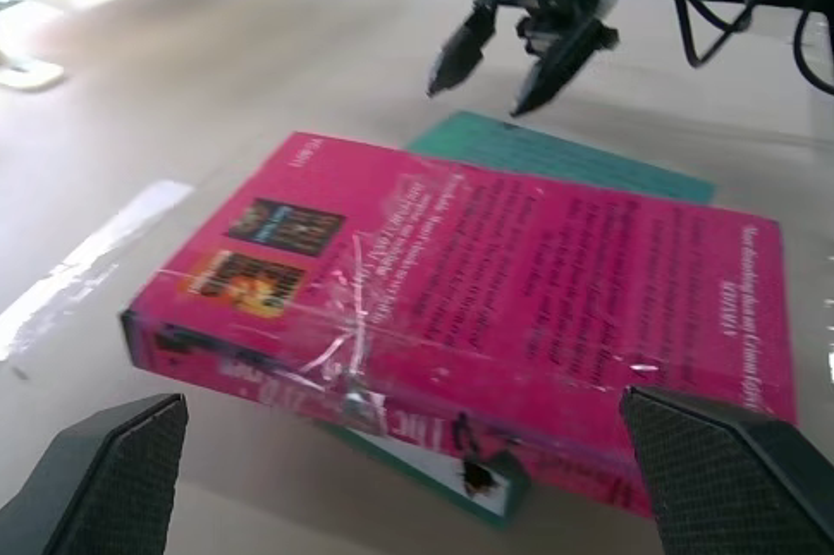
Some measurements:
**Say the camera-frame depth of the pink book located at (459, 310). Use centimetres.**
It's 24 cm away.

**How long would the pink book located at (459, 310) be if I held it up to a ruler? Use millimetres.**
close to 216 mm

